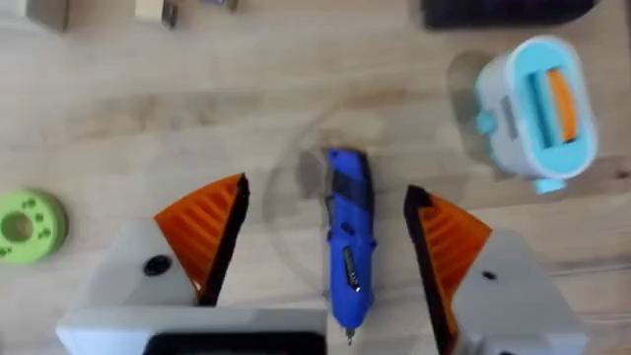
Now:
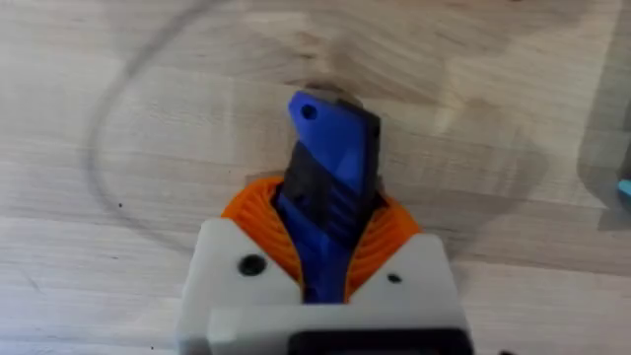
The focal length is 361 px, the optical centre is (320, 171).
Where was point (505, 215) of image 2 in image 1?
[441, 185]
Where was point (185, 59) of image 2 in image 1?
[277, 152]
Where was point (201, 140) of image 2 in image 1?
[289, 184]
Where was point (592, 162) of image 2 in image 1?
[472, 147]
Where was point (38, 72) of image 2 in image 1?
[222, 173]
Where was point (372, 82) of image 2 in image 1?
[354, 140]
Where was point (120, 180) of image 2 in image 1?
[257, 212]
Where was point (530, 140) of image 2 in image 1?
[436, 145]
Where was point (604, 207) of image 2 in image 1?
[491, 169]
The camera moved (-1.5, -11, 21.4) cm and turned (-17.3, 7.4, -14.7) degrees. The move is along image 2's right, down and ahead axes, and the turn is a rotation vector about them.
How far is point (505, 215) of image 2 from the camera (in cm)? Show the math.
Match in image 1: (441, 185)
Lens distortion: small
Without the rotation = (441, 185) rotated by (17.3, -7.4, 14.7) degrees = (400, 101)
Disparity in y = 101 - 215 = -114 px
Pixels from centre = 101 - 171 = -70 px
Depth = (focal length × move down - pixels from centre × move ahead) / disparity = (361 × (-11) - (-70) × 21.4) / (-114) = (-3971 - (-1498)) / (-114) = -2473 / (-114) = 21.7 cm
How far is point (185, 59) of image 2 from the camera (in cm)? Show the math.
Match in image 1: (277, 152)
Lens distortion: small
Without the rotation = (277, 152) rotated by (17.3, -7.4, 14.7) degrees = (246, 19)
Disparity in x = 246 - 185 = 61 px
Pixels from centre = 246 - 320 = -74 px
Depth = (focal length × move right - pixels from centre × move ahead) / disparity = (361 × (-1.5) - (-74) × 21.4) / 61 = (-541.5 - (-1583.6)) / 61 = 1042.1 / 61 = 17.1 cm
